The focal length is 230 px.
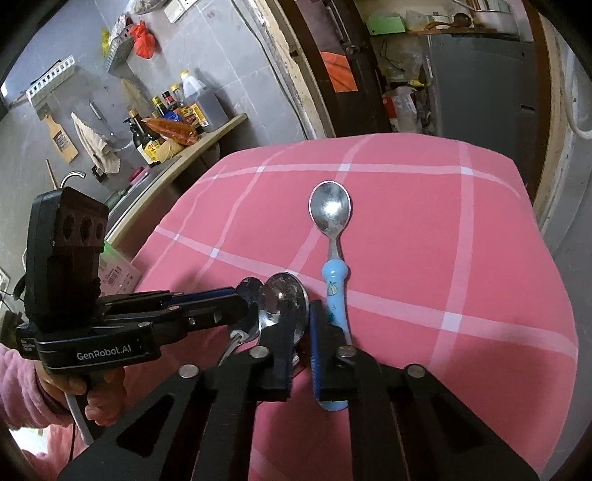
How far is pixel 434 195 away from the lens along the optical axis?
125mm

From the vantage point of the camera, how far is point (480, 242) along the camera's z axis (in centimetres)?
9.4

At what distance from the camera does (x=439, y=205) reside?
120 millimetres

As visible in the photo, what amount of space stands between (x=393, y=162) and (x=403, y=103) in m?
1.321

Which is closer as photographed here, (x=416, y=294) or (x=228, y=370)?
(x=228, y=370)

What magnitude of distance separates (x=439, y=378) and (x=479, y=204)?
102 millimetres

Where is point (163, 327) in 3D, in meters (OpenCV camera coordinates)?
(-0.068, 0.040, 0.096)

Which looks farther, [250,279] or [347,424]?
[250,279]

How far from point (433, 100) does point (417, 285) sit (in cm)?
107.6

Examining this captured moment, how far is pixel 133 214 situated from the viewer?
44.8 cm

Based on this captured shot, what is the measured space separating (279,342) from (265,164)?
0.675ft

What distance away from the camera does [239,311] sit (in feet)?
0.444

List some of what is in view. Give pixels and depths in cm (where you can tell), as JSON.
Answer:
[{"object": "larger spoon", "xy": [287, 295], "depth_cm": 12.1}, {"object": "white utensil holder", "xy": [51, 79]}, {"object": "blue-handled spoon", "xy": [330, 210], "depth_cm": 15.5}]

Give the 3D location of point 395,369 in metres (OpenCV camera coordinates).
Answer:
(0.036, 0.044, 0.069)

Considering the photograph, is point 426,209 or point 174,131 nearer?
point 426,209

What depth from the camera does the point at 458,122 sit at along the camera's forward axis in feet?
1.965

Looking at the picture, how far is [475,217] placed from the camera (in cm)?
10.2

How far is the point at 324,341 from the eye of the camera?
0.285 feet
